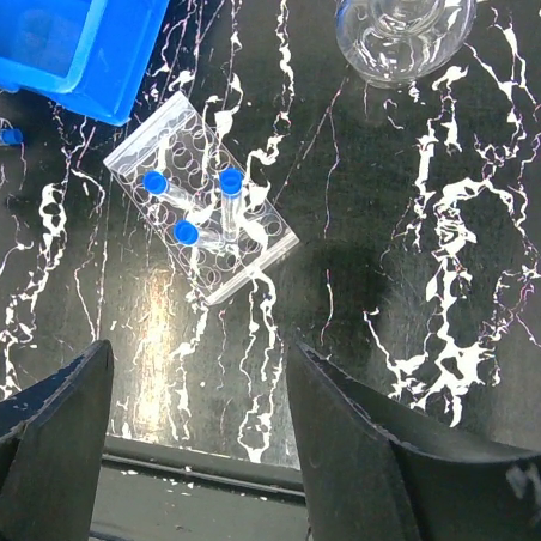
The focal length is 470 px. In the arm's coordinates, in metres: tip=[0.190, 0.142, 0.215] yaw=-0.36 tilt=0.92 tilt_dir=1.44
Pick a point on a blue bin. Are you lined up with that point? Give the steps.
Blue bin: pixel (78, 53)
Where the gripper would land, going straight down: (283, 322)
Error right in the image ≈ -0.111 m
Error up in the image ≈ 0.171 m
Image right, in the arm's axes = (cos(yaw), sin(yaw)) = (cos(-0.36), sin(-0.36)) = (0.936, -0.352)
Image up, in the arm's axes = (-sin(yaw), cos(yaw)) = (0.352, 0.936)
Move = error right · image right + error up · image up = -0.111 · (0.936, -0.352) + 0.171 · (0.352, 0.936) = (-0.044, 0.199) m
Target = tip + move = (0.190, 0.142) + (-0.044, 0.199) = (0.146, 0.341) m
Length of the move = √((-0.044)² + 0.199²) = 0.204 m
Lined up (within 0.02 m)? 0.204 ≥ 0.02, so no
